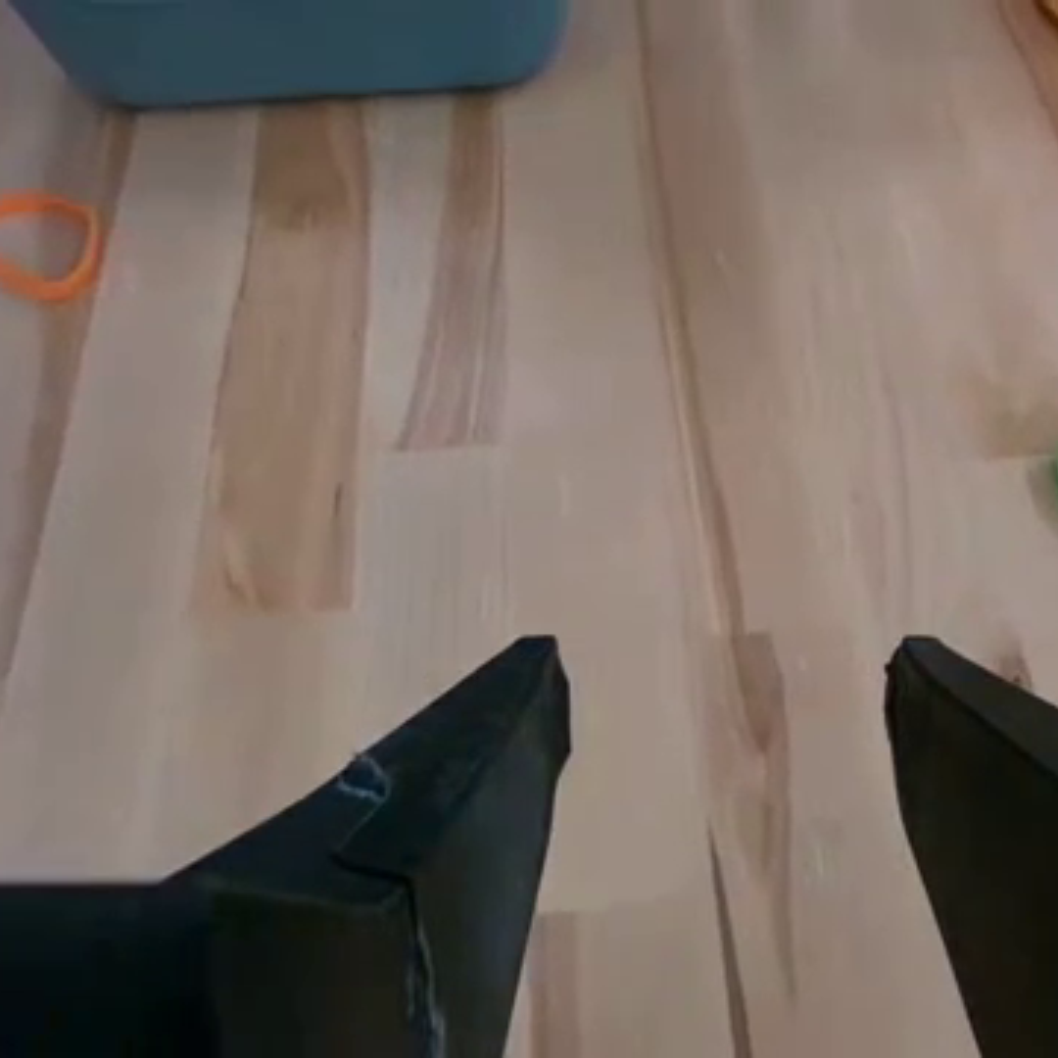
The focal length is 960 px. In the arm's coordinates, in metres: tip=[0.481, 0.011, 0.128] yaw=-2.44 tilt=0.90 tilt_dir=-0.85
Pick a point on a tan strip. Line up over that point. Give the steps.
Tan strip: pixel (280, 489)
Where the gripper would land: (708, 892)
Error right in the image ≈ -0.119 m
Error up in the image ≈ 0.106 m
Image right, in the arm's axes = (cos(yaw), sin(yaw)) = (cos(-2.44), sin(-2.44)) = (-0.764, -0.645)
Image up, in the arm's axes = (-sin(yaw), cos(yaw)) = (0.645, -0.764)
Move = error right * image right + error up * image up = -0.119 * (-0.764, -0.645) + 0.106 * (0.645, -0.764) = (0.159, -0.004) m
Target = tip + move = (0.481, 0.011) + (0.159, -0.004) = (0.640, 0.007) m
Distance to move = sqrt(0.159^2 + (-0.004)^2) = 0.159 m
Lined up before moving (within 0.02 m)? 0.159 >= 0.02, so no
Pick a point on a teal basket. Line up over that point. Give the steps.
Teal basket: pixel (157, 54)
Where the gripper would land: (708, 892)
Error right in the image ≈ -0.179 m
Error up in the image ≈ 0.256 m
Image right, in the arm's axes = (cos(yaw), sin(yaw)) = (cos(-2.44), sin(-2.44)) = (-0.764, -0.645)
Image up, in the arm's axes = (-sin(yaw), cos(yaw)) = (0.645, -0.764)
Move = error right * image right + error up * image up = -0.179 * (-0.764, -0.645) + 0.256 * (0.645, -0.764) = (0.302, -0.080) m
Target = tip + move = (0.481, 0.011) + (0.302, -0.080) = (0.783, -0.069) m
Distance to move = sqrt(0.302^2 + (-0.080)^2) = 0.312 m
Lined up before moving (within 0.02 m)? 0.312 >= 0.02, so no
